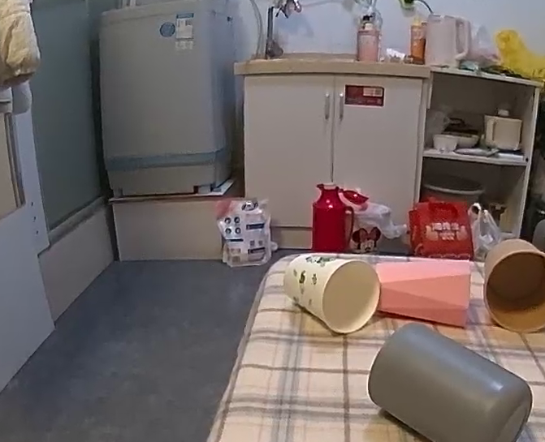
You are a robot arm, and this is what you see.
whats closer to the camera the cream cup at (332, 291) or the grey cup at (450, 395)
The grey cup.

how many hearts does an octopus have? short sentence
An octopus has three hearts.

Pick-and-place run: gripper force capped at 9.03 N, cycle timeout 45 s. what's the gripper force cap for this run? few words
9.03 N

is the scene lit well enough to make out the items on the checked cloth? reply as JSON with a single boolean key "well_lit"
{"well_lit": true}

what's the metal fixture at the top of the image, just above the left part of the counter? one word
Faucet

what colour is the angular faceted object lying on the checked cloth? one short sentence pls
The angular faceted object is pink.

